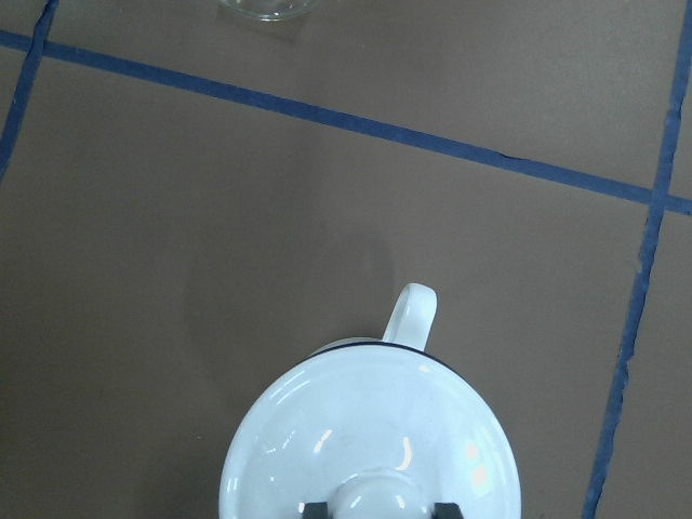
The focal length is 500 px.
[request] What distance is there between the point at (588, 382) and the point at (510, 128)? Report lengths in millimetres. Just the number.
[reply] 162
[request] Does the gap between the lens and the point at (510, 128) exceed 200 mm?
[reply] yes
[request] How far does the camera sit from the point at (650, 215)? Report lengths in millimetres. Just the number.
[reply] 310
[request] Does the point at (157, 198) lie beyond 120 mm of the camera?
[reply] yes
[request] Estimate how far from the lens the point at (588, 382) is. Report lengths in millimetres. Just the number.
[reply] 304
